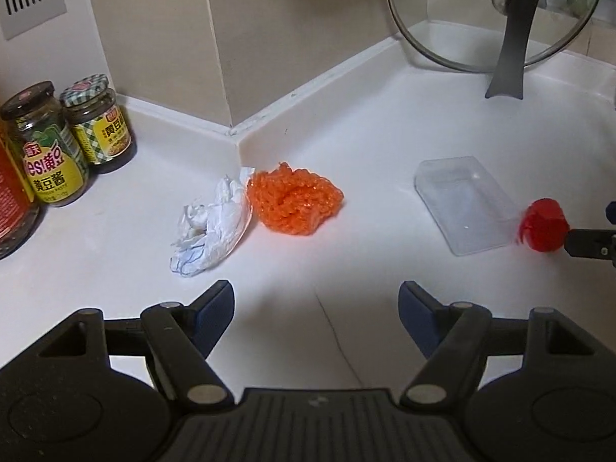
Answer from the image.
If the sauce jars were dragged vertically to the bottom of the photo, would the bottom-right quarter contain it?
No.
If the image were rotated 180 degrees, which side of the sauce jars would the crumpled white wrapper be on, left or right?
Left.
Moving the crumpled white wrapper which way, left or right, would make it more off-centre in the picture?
Left.
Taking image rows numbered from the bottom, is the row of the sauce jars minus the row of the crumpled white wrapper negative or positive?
Positive.
